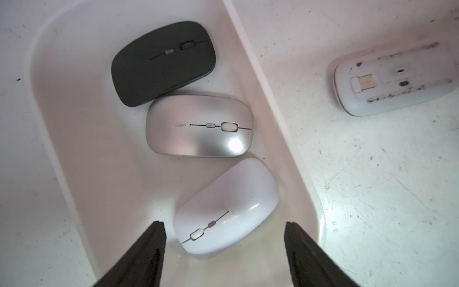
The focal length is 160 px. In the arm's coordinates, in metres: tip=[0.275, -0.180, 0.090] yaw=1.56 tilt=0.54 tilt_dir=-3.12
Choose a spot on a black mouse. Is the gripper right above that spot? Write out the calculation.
Black mouse: at (164, 62)
Spot straight below the gripper: (231, 202)
Offset right in the picture ≈ -0.066 m
Offset up in the picture ≈ 0.128 m
Picture right, in the arm's axes = (cos(yaw), sin(yaw)) = (cos(1.56), sin(1.56)) = (0.011, 1.000)
Picture up, in the arm's axes = (-sin(yaw), cos(yaw)) = (-1.000, 0.011)
Move = offset right × picture right + offset up × picture up = -0.066 × (0.011, 1.000) + 0.128 × (-1.000, 0.011) = (-0.129, -0.065) m
Goal = tip + move = (0.275, -0.180) + (-0.129, -0.065) = (0.146, -0.245) m
Distance to move = √((-0.129)² + (-0.065)²) = 0.144 m
Lined up (within 0.02 m)? 0.144 ≥ 0.02, so no
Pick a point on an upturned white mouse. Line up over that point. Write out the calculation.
Upturned white mouse: at (397, 81)
Spot straight below the gripper: (231, 202)
Offset right in the picture ≈ 0.155 m
Offset up in the picture ≈ 0.105 m
Picture right, in the arm's axes = (cos(yaw), sin(yaw)) = (cos(1.56), sin(1.56)) = (0.011, 1.000)
Picture up, in the arm's axes = (-sin(yaw), cos(yaw)) = (-1.000, 0.011)
Move = offset right × picture right + offset up × picture up = 0.155 × (0.011, 1.000) + 0.105 × (-1.000, 0.011) = (-0.103, 0.156) m
Goal = tip + move = (0.275, -0.180) + (-0.103, 0.156) = (0.172, -0.024) m
Distance to move = √((-0.103)² + 0.156²) = 0.187 m
Lined up before moving (within 0.02 m)? 0.187 ≥ 0.02, so no
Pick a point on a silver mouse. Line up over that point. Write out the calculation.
Silver mouse: at (199, 126)
Spot straight below the gripper: (231, 202)
Offset right in the picture ≈ -0.031 m
Offset up in the picture ≈ 0.068 m
Picture right, in the arm's axes = (cos(yaw), sin(yaw)) = (cos(1.56), sin(1.56)) = (0.011, 1.000)
Picture up, in the arm's axes = (-sin(yaw), cos(yaw)) = (-1.000, 0.011)
Move = offset right × picture right + offset up × picture up = -0.031 × (0.011, 1.000) + 0.068 × (-1.000, 0.011) = (-0.068, -0.030) m
Goal = tip + move = (0.275, -0.180) + (-0.068, -0.030) = (0.207, -0.210) m
Distance to move = √((-0.068)² + (-0.030)²) = 0.074 m
Lined up before moving (within 0.02 m)? 0.074 ≥ 0.02, so no
